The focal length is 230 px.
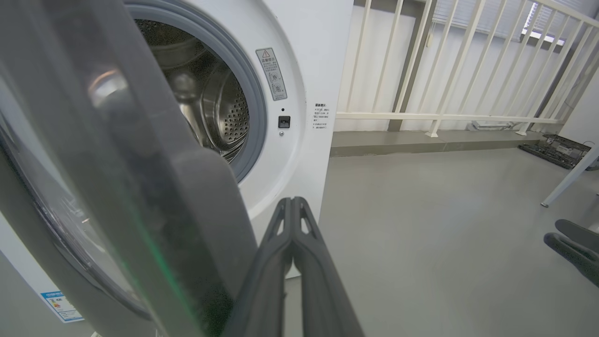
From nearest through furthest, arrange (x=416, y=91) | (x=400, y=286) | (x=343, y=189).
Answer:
(x=400, y=286)
(x=343, y=189)
(x=416, y=91)

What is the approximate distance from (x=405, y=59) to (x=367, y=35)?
10.97 inches

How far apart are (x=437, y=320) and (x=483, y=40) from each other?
1.491 metres

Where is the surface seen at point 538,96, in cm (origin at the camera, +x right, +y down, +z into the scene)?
(168.3, -47.1, 155.9)

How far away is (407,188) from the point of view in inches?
42.40

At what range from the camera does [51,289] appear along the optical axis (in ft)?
1.353

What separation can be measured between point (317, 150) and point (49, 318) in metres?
0.707

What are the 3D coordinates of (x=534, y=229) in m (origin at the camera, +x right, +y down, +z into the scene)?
(0.944, 0.264, 0.894)

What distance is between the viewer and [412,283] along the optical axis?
0.650m

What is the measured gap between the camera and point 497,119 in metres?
1.601

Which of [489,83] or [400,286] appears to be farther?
[489,83]

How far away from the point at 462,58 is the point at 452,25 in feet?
0.626

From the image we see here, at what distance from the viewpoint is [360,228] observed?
0.827 meters

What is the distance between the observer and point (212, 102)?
664 millimetres

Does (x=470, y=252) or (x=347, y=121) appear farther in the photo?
(x=347, y=121)

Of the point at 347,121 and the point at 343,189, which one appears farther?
the point at 347,121

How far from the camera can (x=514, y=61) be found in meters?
1.384

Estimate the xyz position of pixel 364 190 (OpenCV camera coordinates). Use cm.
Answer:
(28.9, 12.1, 103.6)

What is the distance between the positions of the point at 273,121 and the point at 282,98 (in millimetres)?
42

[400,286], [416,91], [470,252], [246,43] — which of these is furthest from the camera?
[416,91]

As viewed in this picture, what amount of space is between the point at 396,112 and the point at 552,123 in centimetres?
138.7

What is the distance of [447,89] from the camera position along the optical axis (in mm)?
1387

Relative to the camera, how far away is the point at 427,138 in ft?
4.881
